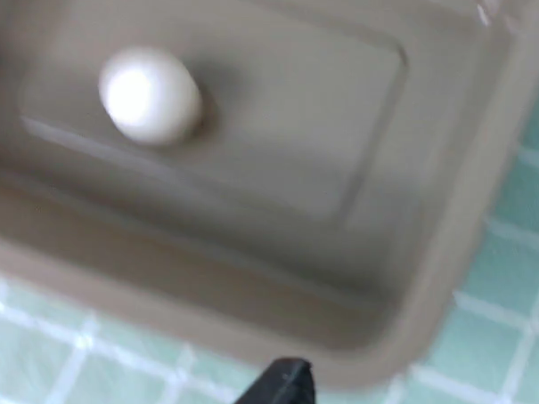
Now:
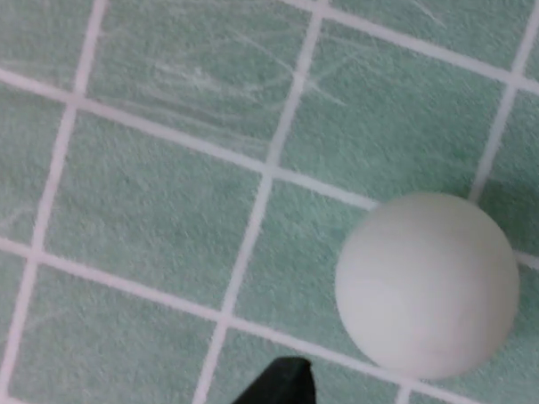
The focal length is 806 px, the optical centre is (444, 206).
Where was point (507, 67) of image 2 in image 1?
out of view
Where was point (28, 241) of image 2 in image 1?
out of view
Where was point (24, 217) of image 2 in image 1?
out of view
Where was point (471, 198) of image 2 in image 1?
out of view
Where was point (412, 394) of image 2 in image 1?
out of view
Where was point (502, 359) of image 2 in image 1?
out of view
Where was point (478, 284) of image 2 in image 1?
out of view
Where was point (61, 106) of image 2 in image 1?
out of view
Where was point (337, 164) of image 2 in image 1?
out of view
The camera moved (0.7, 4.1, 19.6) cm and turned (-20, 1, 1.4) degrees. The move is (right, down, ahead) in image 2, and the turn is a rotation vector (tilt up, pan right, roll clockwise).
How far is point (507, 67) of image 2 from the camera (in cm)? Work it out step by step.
Match in image 1: out of view, so can't triangulate
Estimated depth ≈ 19.1 cm
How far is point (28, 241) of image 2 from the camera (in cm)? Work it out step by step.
Match in image 1: out of view, so can't triangulate
Estimated depth ≈ 20.0 cm
